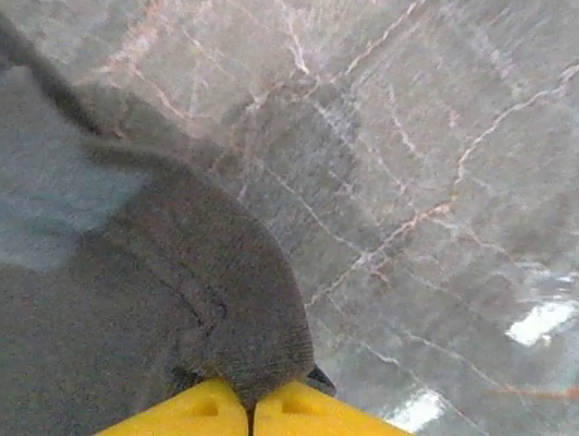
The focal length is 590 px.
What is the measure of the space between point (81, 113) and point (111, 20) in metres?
0.021

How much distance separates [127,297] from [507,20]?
9.9 cm

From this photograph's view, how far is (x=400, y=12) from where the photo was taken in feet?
0.395

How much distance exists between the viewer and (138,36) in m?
0.121

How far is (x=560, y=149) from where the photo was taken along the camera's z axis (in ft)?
0.408

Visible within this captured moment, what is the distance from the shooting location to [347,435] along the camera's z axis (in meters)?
0.073

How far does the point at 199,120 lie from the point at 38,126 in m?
0.034

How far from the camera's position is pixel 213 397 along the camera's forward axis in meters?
0.083

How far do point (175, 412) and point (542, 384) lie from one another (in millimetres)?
89

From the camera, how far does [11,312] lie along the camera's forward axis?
13.1 cm

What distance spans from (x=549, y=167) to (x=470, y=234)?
21 millimetres

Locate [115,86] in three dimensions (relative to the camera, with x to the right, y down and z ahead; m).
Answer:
(-0.038, -0.028, 0.123)

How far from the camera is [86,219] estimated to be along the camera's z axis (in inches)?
4.83

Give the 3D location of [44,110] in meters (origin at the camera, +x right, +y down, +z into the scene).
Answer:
(-0.051, -0.023, 0.118)

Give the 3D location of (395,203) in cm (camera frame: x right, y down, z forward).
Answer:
(2.2, -0.3, 12.6)

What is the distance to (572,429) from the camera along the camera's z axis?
133 mm

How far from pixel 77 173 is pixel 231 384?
5.8 cm

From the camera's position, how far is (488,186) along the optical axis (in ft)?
0.412
